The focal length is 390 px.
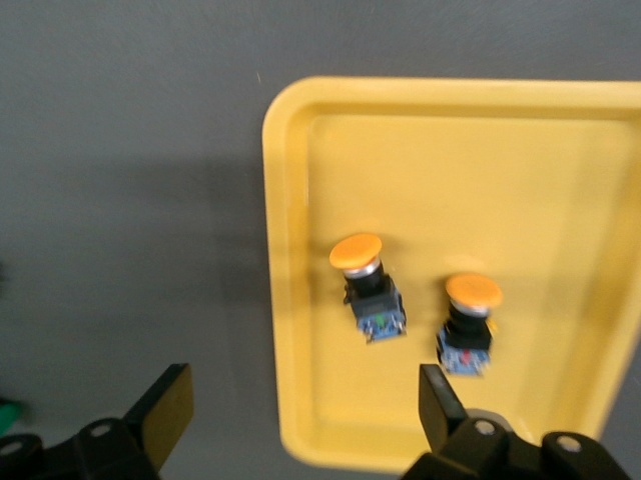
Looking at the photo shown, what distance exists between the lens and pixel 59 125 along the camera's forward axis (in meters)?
0.29

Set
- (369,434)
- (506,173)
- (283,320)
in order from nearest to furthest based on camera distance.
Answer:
(506,173)
(283,320)
(369,434)

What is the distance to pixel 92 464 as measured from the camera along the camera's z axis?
0.09 meters

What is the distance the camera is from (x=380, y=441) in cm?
36.4

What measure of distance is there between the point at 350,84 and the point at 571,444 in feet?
0.67

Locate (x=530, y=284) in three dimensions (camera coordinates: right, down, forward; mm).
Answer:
(161, 34, 300)

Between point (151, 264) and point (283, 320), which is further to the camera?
point (151, 264)

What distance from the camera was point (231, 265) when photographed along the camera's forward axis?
32.2cm

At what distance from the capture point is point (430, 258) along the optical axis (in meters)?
0.30

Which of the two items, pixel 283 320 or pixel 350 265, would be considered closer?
pixel 350 265

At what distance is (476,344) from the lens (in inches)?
11.38

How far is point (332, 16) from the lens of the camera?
0.801 ft

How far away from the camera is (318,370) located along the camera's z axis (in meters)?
0.35

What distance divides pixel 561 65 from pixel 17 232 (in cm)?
43.6

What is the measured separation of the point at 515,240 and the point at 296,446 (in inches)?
10.32

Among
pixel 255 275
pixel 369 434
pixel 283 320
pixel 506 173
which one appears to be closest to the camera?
pixel 506 173

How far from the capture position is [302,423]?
359mm

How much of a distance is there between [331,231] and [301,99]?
10.3cm

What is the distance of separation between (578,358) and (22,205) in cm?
47.7

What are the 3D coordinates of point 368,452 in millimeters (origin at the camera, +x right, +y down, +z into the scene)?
(41, 196, 357)

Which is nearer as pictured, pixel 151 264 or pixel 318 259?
pixel 318 259

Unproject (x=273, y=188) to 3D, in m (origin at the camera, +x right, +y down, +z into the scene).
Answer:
(-0.033, -0.036, 0.262)

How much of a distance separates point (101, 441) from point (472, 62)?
269mm
